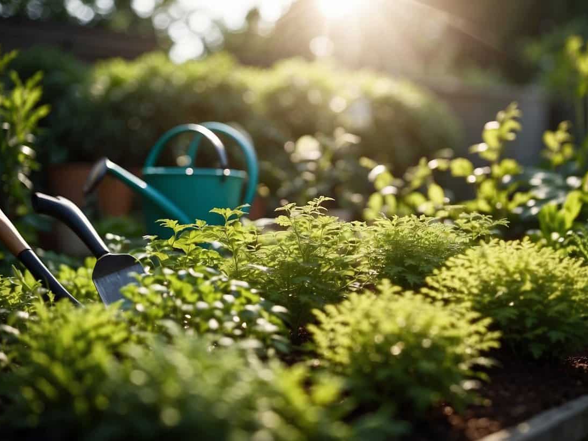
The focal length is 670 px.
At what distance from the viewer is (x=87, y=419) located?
152 cm

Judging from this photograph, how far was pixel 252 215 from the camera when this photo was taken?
515 centimetres

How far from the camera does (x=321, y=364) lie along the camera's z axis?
196 cm

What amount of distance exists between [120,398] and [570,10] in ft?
76.9

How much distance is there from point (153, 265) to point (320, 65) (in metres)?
4.81

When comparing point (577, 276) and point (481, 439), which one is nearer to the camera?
point (481, 439)

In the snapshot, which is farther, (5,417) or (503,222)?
(503,222)

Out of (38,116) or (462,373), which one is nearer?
(462,373)

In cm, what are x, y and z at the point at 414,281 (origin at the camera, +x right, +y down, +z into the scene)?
(43, 22, 241)

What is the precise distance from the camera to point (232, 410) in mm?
1409

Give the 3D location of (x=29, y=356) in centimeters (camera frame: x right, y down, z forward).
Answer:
(-69, 35, 175)

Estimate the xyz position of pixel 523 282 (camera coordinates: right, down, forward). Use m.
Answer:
(0.79, 0.21, 2.29)

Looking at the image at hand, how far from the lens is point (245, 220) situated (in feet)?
10.3

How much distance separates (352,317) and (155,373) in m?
0.61

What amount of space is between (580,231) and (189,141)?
3284mm

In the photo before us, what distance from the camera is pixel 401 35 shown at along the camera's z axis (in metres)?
22.7

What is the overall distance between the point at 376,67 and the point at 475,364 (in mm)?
14493

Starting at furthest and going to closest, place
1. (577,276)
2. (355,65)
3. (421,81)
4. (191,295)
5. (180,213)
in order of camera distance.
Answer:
(355,65) > (421,81) > (180,213) > (577,276) > (191,295)

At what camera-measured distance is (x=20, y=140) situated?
3.42 metres

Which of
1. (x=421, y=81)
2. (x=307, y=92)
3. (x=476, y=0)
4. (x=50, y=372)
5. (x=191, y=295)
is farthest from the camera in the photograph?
(x=476, y=0)

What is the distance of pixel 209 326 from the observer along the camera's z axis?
1914 mm

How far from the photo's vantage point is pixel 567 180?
450 cm

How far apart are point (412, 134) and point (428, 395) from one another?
6151 millimetres
